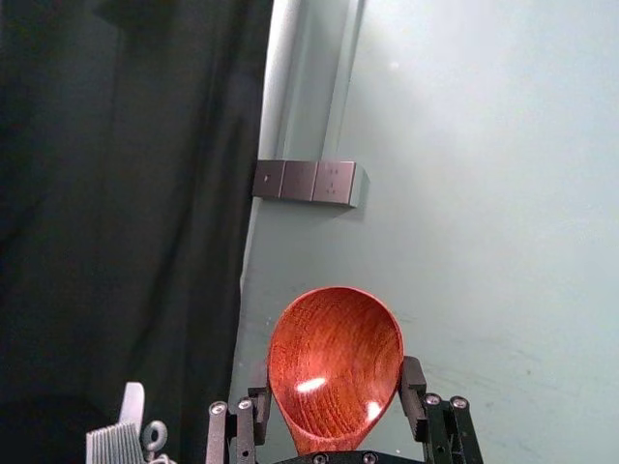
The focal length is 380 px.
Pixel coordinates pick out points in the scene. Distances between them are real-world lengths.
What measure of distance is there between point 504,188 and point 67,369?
34.46 inches

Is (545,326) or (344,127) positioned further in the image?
(344,127)

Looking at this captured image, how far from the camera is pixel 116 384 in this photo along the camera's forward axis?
803 mm

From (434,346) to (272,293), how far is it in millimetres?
378

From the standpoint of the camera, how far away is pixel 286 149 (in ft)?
2.898

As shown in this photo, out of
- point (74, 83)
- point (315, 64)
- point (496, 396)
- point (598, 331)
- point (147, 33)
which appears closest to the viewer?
point (598, 331)

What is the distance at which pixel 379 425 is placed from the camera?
2.334ft

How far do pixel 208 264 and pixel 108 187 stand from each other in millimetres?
268

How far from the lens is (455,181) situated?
67.8cm

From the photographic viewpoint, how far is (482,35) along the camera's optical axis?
0.669 m

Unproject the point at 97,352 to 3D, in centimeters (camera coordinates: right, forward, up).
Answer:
(-43.1, 76.9, -24.4)

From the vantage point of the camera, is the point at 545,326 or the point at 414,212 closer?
the point at 545,326

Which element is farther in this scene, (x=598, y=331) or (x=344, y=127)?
(x=344, y=127)

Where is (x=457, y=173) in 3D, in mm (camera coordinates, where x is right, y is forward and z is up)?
(265, 676, 106)

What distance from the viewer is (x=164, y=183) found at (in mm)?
807

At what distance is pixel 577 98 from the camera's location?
1.923ft

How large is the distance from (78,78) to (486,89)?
2.368 feet

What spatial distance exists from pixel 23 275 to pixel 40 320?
0.092m

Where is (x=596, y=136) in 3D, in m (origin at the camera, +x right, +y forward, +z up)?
(0.434, 0.569, 0.145)

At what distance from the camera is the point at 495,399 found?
60.9 centimetres

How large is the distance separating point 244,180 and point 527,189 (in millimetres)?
580

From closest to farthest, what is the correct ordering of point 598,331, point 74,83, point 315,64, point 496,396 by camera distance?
1. point 598,331
2. point 496,396
3. point 74,83
4. point 315,64

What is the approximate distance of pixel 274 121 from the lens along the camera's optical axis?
90.5cm
